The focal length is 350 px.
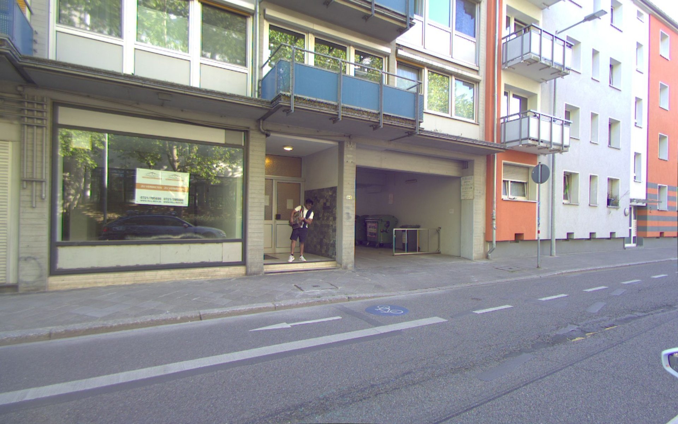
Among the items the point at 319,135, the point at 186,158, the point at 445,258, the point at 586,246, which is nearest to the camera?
the point at 319,135

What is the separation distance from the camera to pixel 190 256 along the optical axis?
7.64 m

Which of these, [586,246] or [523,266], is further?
[586,246]

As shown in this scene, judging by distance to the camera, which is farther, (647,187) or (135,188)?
(647,187)

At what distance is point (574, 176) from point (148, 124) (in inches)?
644

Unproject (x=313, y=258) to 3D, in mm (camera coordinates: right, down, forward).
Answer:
(-768, 1142, 9414)

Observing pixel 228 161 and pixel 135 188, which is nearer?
pixel 135 188

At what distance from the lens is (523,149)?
1322 centimetres

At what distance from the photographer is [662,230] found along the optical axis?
20099mm

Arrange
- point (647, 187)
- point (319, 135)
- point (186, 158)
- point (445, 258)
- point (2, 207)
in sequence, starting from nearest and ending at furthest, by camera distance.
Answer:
1. point (2, 207)
2. point (319, 135)
3. point (186, 158)
4. point (445, 258)
5. point (647, 187)

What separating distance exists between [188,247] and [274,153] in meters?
4.52

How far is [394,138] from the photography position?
1021 cm

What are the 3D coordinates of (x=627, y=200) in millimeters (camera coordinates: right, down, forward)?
(14734, -701, 17938)

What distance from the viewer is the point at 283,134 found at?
29.0 feet

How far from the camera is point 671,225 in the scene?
68.0 ft

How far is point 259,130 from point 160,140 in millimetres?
2149

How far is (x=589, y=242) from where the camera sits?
16.3 meters

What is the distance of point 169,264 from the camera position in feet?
24.4

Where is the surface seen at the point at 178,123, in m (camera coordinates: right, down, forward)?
(-3.50, -1.88, 7.47)

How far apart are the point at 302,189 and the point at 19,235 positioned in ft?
23.0

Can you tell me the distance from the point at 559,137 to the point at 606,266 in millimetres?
4503

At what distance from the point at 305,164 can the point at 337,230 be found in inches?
117

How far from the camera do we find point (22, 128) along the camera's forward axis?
19.9 ft
